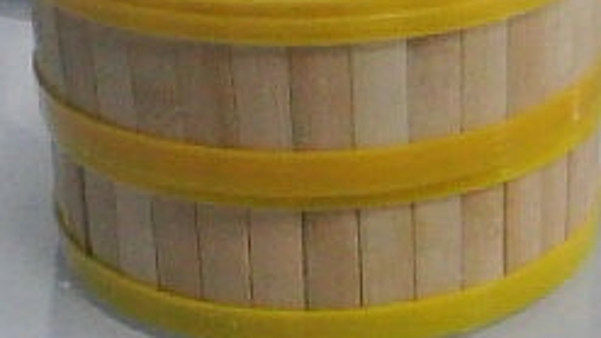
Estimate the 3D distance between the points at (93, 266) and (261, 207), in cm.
8.1
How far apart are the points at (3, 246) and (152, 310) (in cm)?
9.9
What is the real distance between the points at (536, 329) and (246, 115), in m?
0.132
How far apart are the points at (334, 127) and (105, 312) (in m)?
0.123
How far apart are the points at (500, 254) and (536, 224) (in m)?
0.019
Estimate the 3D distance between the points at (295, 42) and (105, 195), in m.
0.101
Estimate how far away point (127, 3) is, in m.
0.364
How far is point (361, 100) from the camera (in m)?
0.364
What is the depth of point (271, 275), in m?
0.391
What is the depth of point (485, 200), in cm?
39.8
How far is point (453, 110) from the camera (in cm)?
37.5
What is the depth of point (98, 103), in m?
0.388
